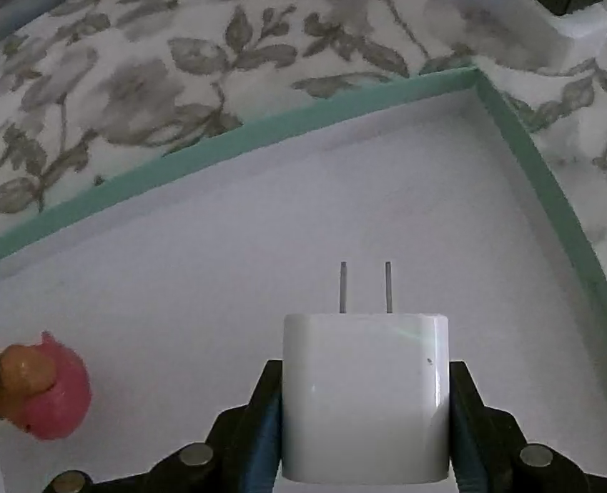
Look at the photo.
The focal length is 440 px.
lens-to-pixel <157, 31> distance	10.1 inches
distance camera to pixel <595, 177>	6.8 inches
pixel <212, 319>/pixel <284, 449> closer to camera	pixel <284, 449>
